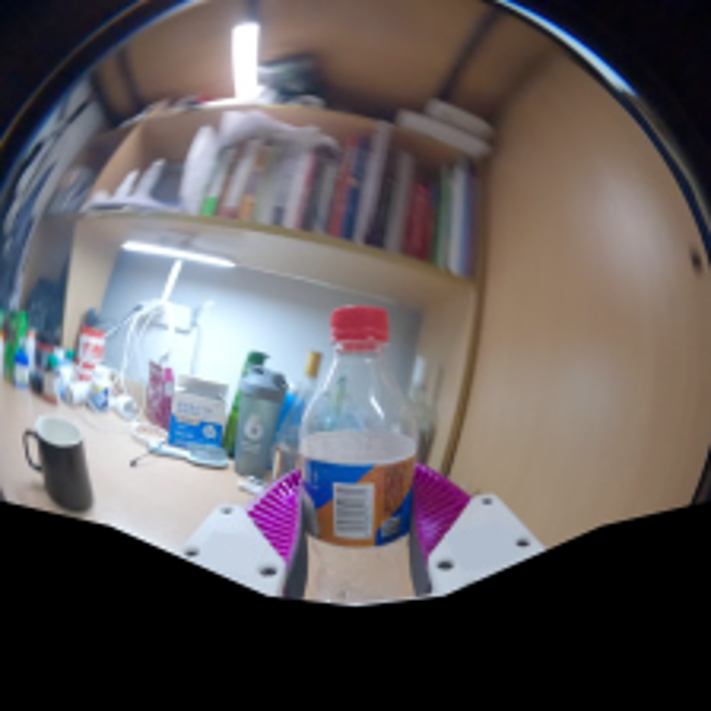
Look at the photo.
* **the spot at pixel (547, 407) vs the bookshelf near (303, 176) closest:** spot at pixel (547, 407)
* **distant one of the spot at pixel (179, 433), the spot at pixel (547, 217):** spot at pixel (179, 433)
* **the spot at pixel (449, 239) depth (from camera) (cm):** 53.7
* **the bookshelf near (303, 176) to the spot at pixel (572, 230) straight line (cm):** 52.5
* **farther from lens, the spot at pixel (572, 230) or the spot at pixel (185, 242):** spot at pixel (185, 242)
* **the spot at pixel (325, 166) depth estimate (cm):** 52.0
